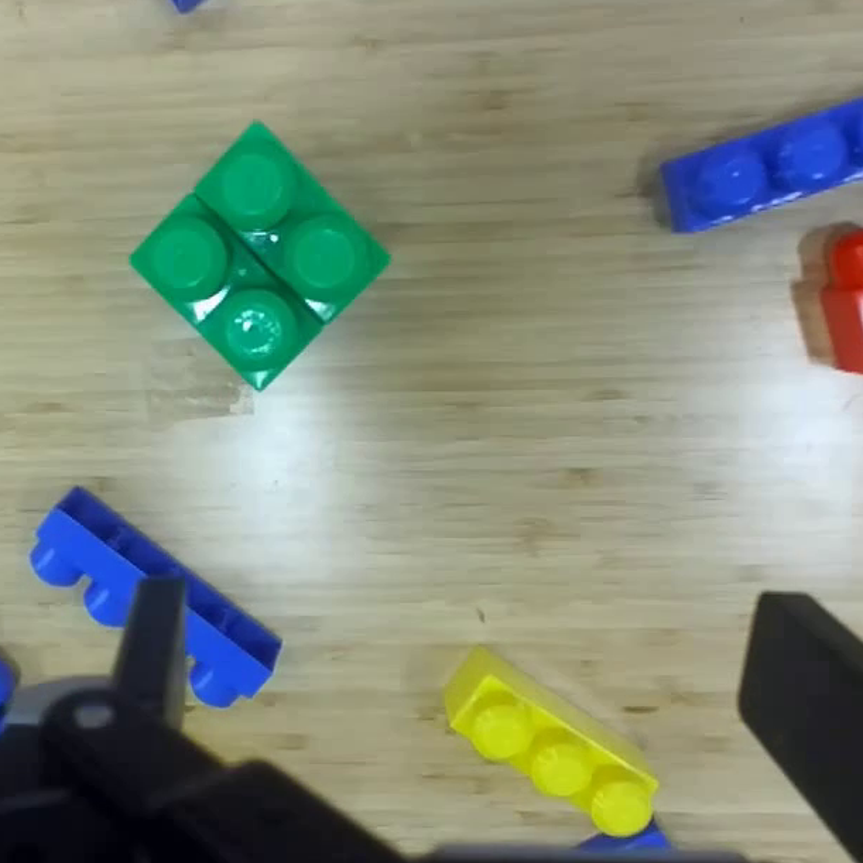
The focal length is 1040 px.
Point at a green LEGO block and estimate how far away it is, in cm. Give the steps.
Location: (195, 263)
Endpoints: (156, 226), (293, 358)
Size in pixels = √((293 − 156)² + (358 − 226)²) = 190 px
Real size ≈ 6.0 cm
Depth = focal length × real size / size in pixels = 1040 × 6.0 / 190 = 32.8 cm
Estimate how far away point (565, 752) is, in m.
0.454
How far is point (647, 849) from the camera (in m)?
0.489
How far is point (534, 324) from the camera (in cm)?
47.5
